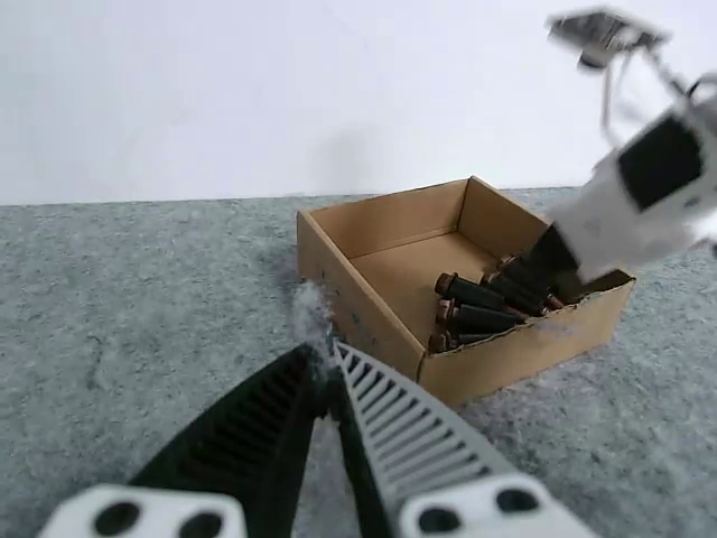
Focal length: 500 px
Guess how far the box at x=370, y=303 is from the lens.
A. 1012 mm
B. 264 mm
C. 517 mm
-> B
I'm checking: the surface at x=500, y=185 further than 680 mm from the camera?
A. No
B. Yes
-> A
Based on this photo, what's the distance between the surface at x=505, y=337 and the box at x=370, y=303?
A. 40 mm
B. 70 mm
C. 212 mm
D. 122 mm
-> B
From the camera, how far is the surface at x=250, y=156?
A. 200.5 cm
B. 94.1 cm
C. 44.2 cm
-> C
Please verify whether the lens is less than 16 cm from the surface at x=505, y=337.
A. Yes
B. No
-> B
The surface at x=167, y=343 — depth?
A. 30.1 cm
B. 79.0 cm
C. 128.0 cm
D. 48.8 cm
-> A
